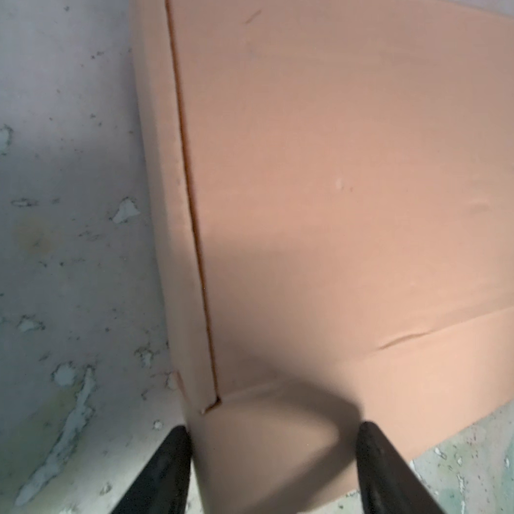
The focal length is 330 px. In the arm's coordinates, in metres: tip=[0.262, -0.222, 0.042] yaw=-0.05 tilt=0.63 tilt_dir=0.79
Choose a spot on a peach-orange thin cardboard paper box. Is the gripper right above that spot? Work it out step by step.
Peach-orange thin cardboard paper box: pixel (341, 106)
Spot straight below the gripper: (269, 438)
Error right in the picture ≈ 0.020 m
Error up in the picture ≈ 0.089 m
Picture right, in the arm's axes = (cos(yaw), sin(yaw)) = (cos(-0.05), sin(-0.05)) = (0.999, -0.050)
Picture up, in the arm's axes = (-sin(yaw), cos(yaw)) = (0.050, 0.999)
Move = error right · picture right + error up · picture up = 0.020 · (0.999, -0.050) + 0.089 · (0.050, 0.999) = (0.024, 0.088) m
New position = tip + move = (0.262, -0.222) + (0.024, 0.088) = (0.286, -0.134) m
Length of the move = √(0.024² + 0.088²) = 0.091 m
Lined up (within 0.02 m)? 0.091 ≥ 0.02, so no
